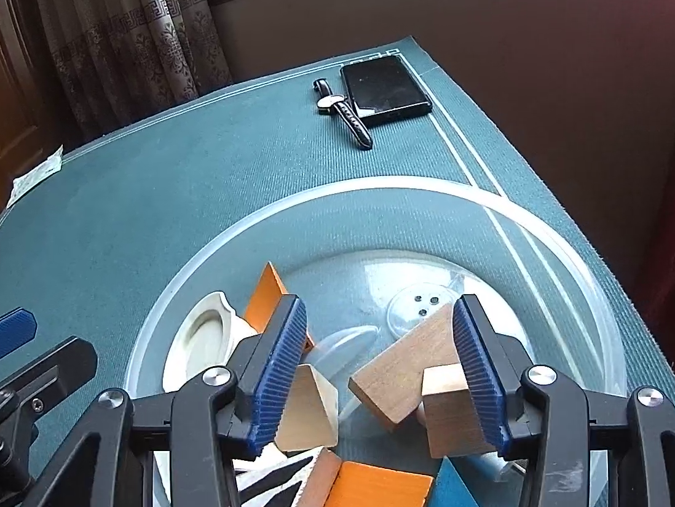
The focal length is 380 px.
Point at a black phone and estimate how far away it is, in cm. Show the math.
Pixel: (385, 92)
Edge pixels: (348, 98), (417, 82)
Span in the image = √((417 − 348)² + (98 − 82)²) = 71 px
True span ≈ 7.5 cm
Depth = focal length × true span / span in the image = 380 × 7.5 / 71 = 40.1 cm
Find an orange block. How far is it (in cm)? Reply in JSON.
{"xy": [378, 506], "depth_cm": 9.6}
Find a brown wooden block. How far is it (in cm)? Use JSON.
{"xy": [388, 384], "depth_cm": 13.7}
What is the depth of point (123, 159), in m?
0.423
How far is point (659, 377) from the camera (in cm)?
12.9
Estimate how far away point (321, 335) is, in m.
0.188
